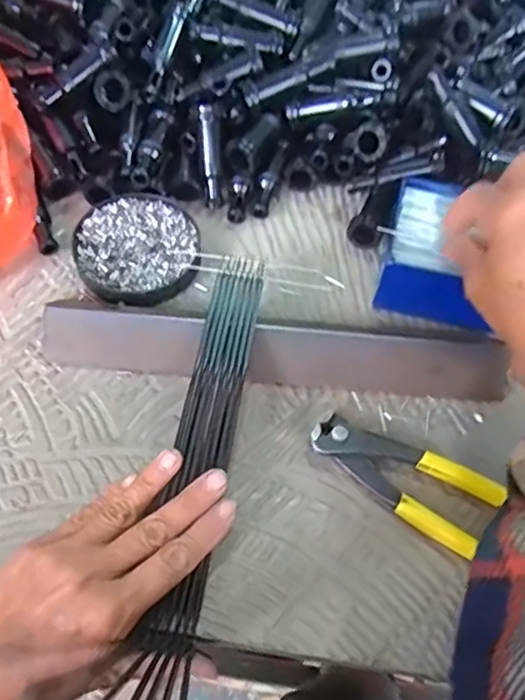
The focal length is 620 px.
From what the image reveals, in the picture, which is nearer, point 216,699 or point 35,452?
point 35,452

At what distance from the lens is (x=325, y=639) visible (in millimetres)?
308

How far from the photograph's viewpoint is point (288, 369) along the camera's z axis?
0.39m

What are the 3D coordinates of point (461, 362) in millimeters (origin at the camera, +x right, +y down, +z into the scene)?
(119, 8, 379)

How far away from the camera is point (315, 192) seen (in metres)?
0.48

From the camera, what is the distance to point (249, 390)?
0.38 metres

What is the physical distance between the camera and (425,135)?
448 millimetres

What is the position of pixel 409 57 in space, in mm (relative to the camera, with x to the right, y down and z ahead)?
(110, -216, 494)

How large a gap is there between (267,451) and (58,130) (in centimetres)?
27.8

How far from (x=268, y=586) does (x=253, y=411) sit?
10.4cm

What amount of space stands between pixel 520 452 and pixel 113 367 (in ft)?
0.78

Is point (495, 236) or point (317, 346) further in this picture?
point (317, 346)

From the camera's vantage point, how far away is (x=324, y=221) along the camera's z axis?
1.531ft

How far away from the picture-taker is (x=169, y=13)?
469 millimetres

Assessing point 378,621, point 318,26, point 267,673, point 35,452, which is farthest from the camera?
point 267,673

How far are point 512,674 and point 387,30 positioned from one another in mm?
419

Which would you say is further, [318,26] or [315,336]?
[318,26]

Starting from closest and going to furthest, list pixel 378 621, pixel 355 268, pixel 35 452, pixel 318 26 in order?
pixel 378 621
pixel 35 452
pixel 355 268
pixel 318 26

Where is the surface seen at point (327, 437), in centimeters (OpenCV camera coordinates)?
(3.7, 5.1, 35.7)

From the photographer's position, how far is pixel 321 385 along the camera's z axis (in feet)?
1.28

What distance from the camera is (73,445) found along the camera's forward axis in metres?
0.36

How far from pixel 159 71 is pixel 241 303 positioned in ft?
0.64

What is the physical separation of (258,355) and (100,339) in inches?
3.87
